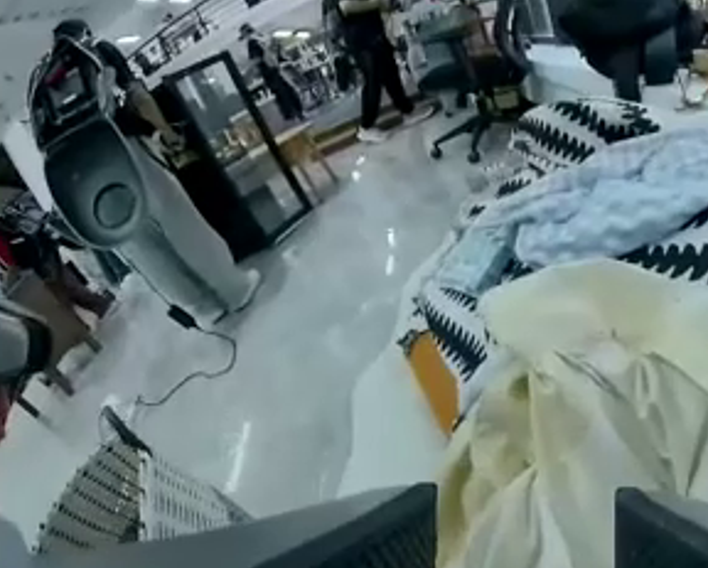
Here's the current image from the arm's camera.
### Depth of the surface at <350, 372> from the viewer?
103.0 centimeters

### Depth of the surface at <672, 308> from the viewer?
19.5 centimeters

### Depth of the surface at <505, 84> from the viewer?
171.2 centimeters

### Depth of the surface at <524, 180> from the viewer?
50.9 centimeters

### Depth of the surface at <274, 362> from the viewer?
127.8 centimeters

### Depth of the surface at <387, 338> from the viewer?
105.5 centimeters

